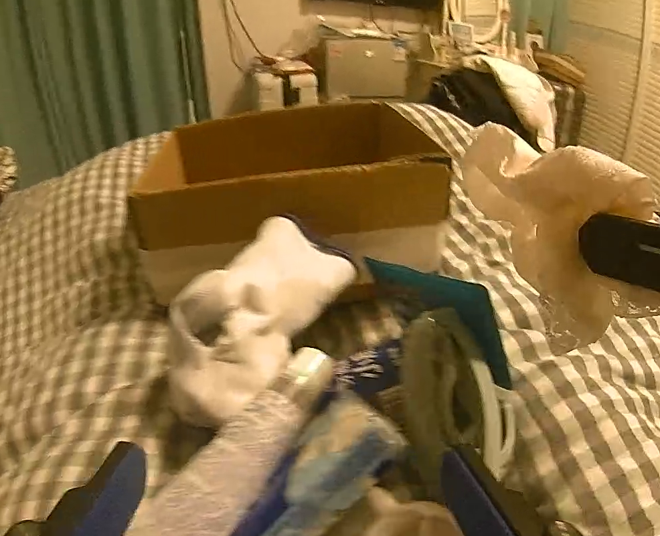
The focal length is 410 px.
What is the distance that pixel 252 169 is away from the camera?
0.42 metres

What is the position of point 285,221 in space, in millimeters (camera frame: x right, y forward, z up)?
(-26, 242, 28)

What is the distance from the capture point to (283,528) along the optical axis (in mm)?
116

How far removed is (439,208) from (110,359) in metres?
0.24

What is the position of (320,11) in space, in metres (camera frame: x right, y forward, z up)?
(-0.014, 1.877, 1.374)

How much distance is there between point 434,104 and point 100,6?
1.73 m

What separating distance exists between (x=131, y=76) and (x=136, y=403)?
217.8 centimetres

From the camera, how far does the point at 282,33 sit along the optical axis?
1.91m

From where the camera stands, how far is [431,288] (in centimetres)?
18.8

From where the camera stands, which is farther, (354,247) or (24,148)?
(24,148)

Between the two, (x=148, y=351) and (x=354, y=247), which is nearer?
(x=148, y=351)

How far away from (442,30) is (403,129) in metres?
2.13

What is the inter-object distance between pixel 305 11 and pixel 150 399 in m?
2.20

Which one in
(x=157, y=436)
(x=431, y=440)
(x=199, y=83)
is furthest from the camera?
(x=199, y=83)

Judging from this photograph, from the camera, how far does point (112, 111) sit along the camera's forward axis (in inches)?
74.63

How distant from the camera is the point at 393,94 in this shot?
6.198 feet

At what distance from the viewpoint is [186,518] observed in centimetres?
11.6

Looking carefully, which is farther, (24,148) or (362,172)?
(24,148)

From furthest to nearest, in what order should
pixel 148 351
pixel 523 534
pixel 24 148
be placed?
pixel 24 148 → pixel 148 351 → pixel 523 534

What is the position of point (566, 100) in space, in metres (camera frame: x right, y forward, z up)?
(1.394, 1.999, 1.036)

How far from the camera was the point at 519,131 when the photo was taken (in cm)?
117.2

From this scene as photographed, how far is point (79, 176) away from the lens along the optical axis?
42.1cm

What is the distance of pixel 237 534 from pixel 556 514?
13.0cm
